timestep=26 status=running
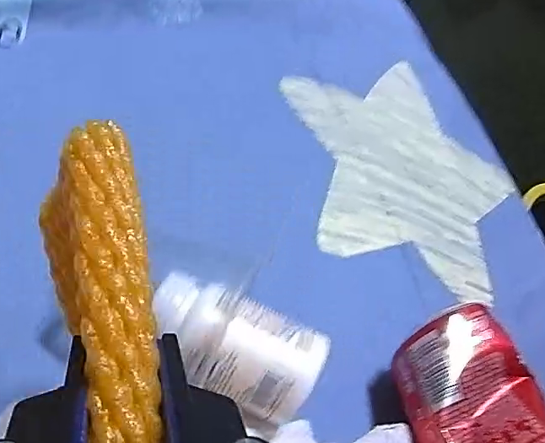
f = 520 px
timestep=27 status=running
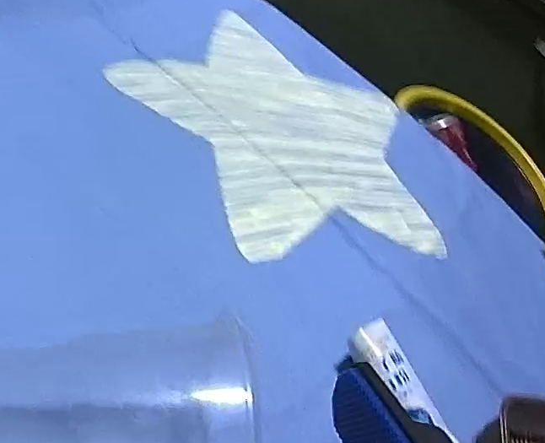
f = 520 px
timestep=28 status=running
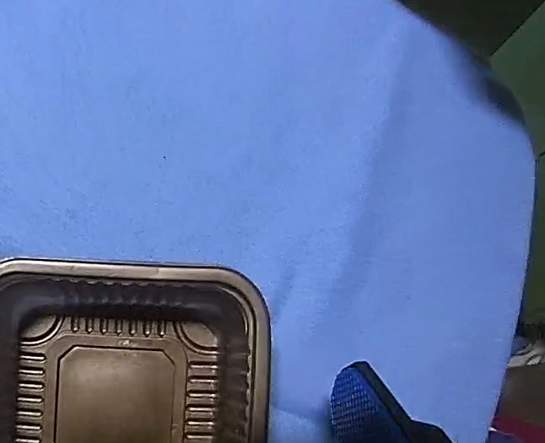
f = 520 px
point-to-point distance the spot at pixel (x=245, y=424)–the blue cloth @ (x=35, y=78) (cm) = 12.3
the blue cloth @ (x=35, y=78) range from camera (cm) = 14.9
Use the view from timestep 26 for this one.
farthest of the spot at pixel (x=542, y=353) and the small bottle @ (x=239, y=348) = spot at pixel (x=542, y=353)
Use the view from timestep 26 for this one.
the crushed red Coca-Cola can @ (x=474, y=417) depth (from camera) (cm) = 22.8
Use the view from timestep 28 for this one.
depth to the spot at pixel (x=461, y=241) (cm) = 17.9
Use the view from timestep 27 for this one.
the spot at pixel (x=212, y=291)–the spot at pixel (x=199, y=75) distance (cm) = 16.0
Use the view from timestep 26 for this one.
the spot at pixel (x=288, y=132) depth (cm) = 37.2
